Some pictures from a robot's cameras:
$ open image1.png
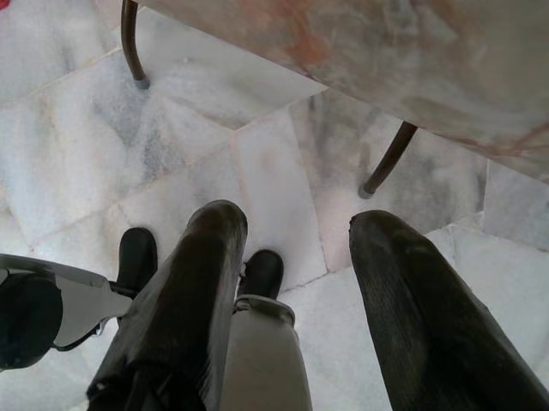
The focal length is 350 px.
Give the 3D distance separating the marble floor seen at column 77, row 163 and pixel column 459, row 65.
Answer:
68.0 centimetres
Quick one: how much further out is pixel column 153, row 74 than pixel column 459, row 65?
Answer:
43.1 centimetres
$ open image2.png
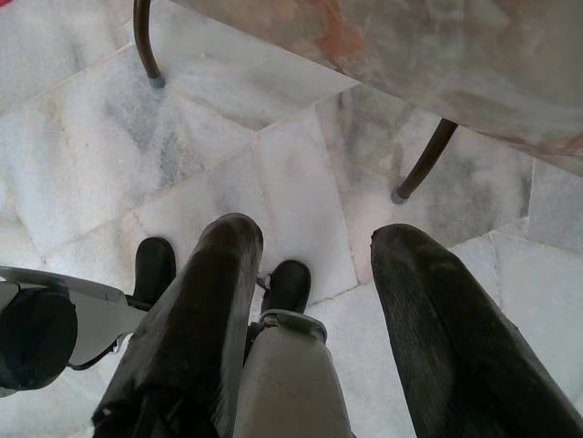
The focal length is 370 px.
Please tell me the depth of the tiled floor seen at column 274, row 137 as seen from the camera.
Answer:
64.9 centimetres
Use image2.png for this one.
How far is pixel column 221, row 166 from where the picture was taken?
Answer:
65.6 centimetres
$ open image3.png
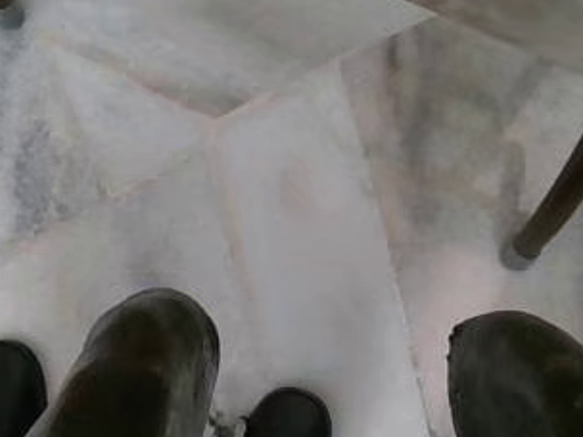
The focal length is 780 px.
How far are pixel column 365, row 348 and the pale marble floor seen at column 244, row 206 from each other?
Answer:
15.5 centimetres
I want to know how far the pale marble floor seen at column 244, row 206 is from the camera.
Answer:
65.5 centimetres
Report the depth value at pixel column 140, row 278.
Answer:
65.5 centimetres
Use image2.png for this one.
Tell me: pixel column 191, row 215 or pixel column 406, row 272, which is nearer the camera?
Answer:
pixel column 406, row 272
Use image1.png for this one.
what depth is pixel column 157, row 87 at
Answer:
67.0 centimetres
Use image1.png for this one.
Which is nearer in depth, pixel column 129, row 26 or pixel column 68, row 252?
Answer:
pixel column 129, row 26
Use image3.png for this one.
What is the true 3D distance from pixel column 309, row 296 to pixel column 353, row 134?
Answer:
13.8 centimetres
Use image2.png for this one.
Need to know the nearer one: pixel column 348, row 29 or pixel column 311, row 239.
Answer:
pixel column 348, row 29
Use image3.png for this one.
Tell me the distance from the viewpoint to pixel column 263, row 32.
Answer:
66.6 centimetres
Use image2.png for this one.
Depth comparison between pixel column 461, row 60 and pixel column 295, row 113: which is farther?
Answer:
pixel column 295, row 113
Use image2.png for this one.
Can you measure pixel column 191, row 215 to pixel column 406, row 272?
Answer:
61.8 centimetres
